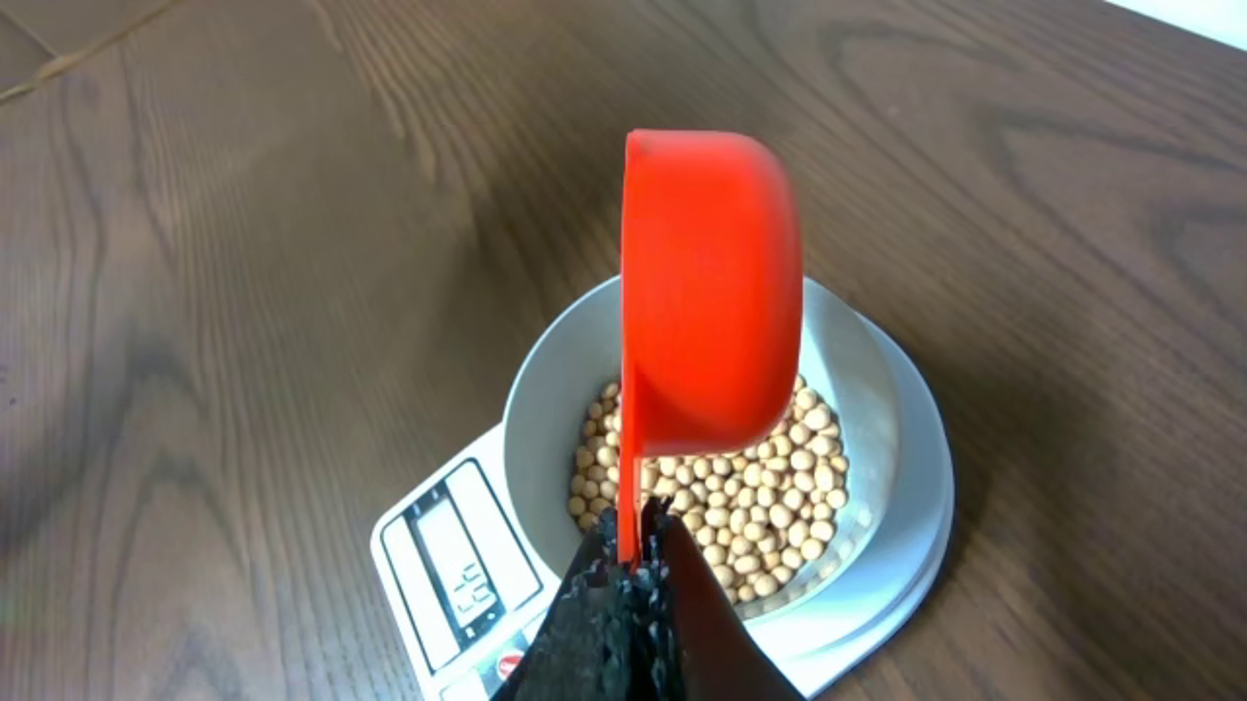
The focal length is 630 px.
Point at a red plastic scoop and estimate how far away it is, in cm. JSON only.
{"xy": [712, 242], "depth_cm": 9.9}
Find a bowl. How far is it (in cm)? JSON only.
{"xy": [569, 367], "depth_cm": 22.4}
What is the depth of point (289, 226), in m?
0.426
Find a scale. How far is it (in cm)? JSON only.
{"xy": [470, 583], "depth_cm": 24.9}
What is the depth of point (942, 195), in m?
0.303
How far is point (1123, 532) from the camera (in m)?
0.216
